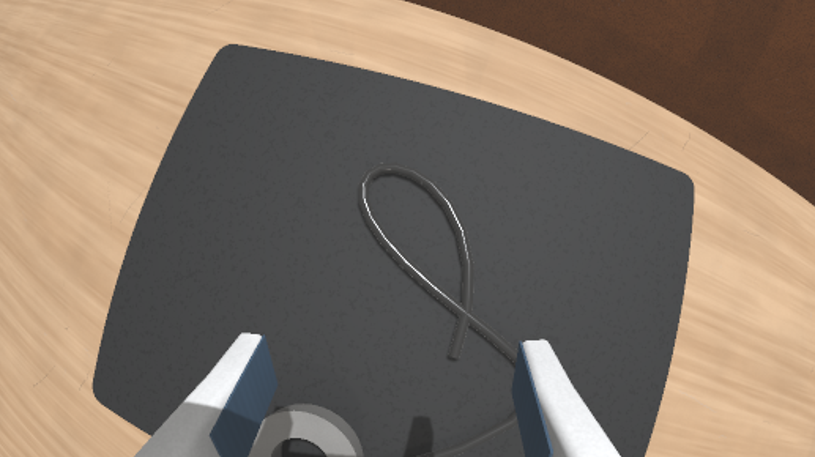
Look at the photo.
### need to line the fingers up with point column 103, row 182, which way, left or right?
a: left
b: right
a

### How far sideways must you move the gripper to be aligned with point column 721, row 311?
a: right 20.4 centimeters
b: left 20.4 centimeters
a

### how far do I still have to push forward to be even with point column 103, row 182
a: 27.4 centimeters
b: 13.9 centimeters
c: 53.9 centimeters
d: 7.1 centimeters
b

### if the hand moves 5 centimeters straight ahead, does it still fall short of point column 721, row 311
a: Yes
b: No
a

